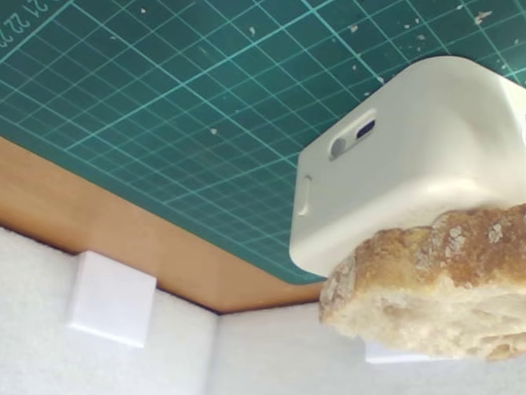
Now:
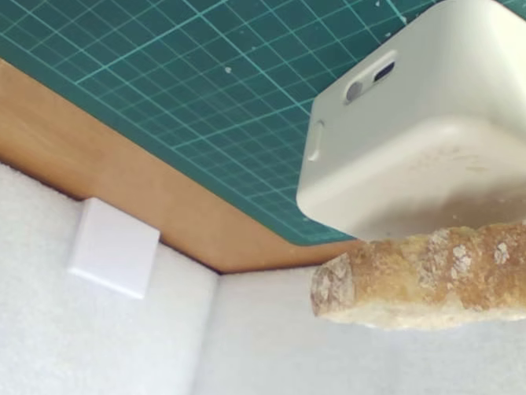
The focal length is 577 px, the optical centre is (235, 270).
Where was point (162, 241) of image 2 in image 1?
[159, 287]
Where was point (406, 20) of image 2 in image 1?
[383, 80]
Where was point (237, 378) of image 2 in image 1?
out of view
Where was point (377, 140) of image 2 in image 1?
[364, 197]
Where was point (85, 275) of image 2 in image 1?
[84, 328]
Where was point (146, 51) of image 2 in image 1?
[133, 119]
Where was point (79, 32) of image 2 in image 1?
[66, 105]
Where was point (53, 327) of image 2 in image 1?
[55, 384]
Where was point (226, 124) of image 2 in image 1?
[215, 179]
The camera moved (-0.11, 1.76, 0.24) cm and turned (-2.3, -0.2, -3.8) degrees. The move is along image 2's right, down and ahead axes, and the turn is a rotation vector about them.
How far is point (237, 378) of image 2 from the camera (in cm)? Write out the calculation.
Same point in image 1: out of view, so can't triangulate
Estimated depth ≈ 57.2 cm
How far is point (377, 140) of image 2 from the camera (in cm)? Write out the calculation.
Same point in image 1: (364, 197)
Lens distortion: small
Without the rotation = (364, 197) rotated by (2.3, 0.2, 3.8) degrees = (372, 182)
Parallax in y = 182 − 140 = 42 px
Pixels from centre = 182 − 270 = -88 px
Depth = (focal length × move down − pixels from centre × move ahead) / parallax = (577 × 1.76 − (-88) × 0.24) / 42 = (1015.52 − (-21.12)) / 42 = 1036.64 / 42 = 24.7 cm
